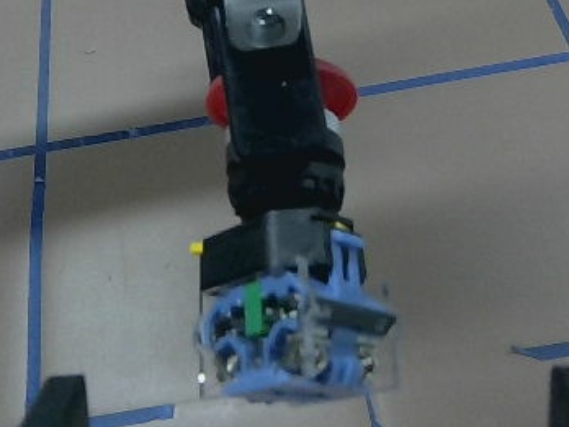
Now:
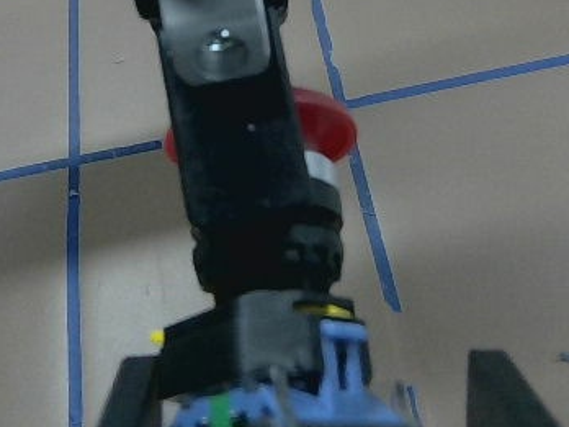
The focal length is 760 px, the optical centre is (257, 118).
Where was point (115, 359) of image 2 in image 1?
[74, 340]
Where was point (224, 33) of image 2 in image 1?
moved
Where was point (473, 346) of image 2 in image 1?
[427, 336]
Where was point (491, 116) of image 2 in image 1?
[453, 116]
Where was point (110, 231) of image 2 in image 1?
[75, 217]
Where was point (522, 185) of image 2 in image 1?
[480, 182]
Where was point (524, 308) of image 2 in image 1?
[478, 301]
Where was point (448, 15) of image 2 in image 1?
[415, 17]
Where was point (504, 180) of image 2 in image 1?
[463, 177]
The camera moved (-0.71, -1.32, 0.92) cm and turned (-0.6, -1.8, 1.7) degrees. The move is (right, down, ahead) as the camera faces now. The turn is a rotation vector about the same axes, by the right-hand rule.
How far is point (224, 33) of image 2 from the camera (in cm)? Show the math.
Same point in image 1: it moved, so can't triangulate
Estimated depth ≈ 24.6 cm
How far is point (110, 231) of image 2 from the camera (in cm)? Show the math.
Same point in image 1: (75, 217)
Lens distortion: small
Without the rotation = (75, 217) rotated by (0.6, 1.8, -1.7) degrees = (103, 213)
Shift in y = 213 - 231 = -18 px
Pixels from centre = 213 - 118 = 95 px
Depth = (focal length × move down - pixels from centre × move ahead) / shift = (760 × (-1.32) - 95 × 0.92) / (-18) = (-1003.2 - 87.4) / (-18) = -1090.6 / (-18) = 60.6 cm
